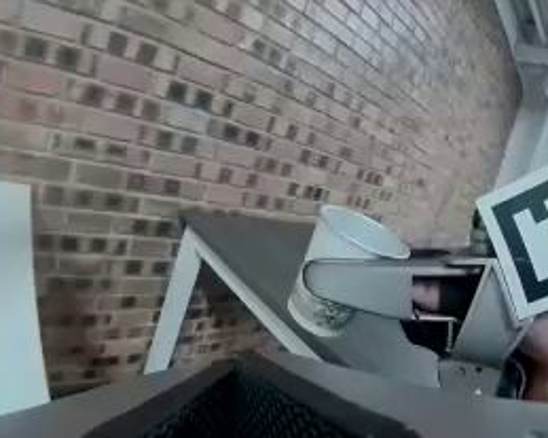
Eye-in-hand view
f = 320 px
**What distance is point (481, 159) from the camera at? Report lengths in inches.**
Roughly 92.7 inches from the viewpoint.

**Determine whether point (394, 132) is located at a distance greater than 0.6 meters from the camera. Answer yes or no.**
Yes

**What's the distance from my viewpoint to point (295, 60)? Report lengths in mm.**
Roughly 866 millimeters from the viewpoint.

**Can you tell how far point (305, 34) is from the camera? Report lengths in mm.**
That's 852 millimeters.

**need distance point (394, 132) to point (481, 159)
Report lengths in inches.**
I get 59.3 inches.

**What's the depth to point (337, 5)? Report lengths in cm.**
Around 87.9 centimeters.

